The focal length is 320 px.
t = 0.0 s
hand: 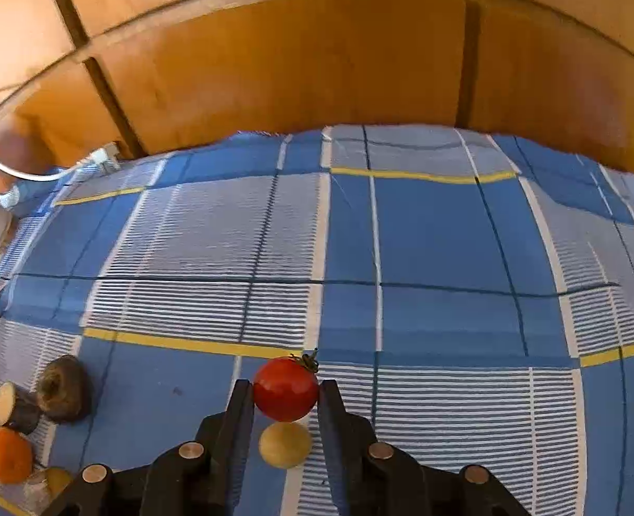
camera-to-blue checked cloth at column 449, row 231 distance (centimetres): 21.5
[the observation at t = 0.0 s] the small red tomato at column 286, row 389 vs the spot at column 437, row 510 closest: spot at column 437, row 510
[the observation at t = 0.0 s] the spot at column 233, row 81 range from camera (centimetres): 28.6
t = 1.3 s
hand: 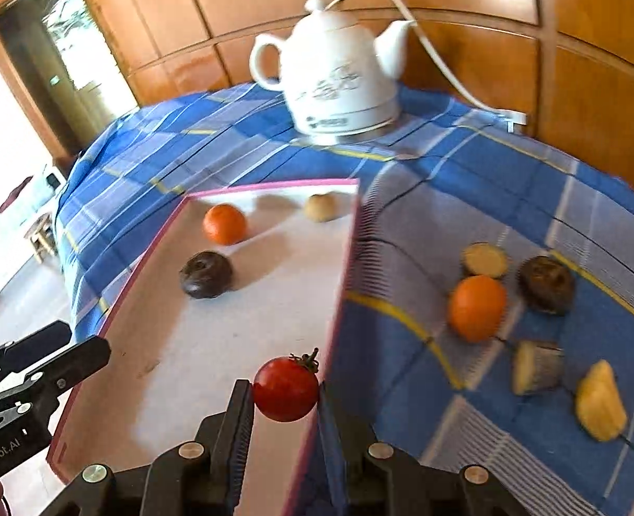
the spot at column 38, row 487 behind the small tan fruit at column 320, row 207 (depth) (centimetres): 31.7
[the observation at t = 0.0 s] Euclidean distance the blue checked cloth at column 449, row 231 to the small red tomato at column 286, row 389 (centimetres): 16.3
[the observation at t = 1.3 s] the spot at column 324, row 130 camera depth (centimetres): 39.1
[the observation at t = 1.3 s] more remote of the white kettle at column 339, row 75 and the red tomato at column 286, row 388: white kettle
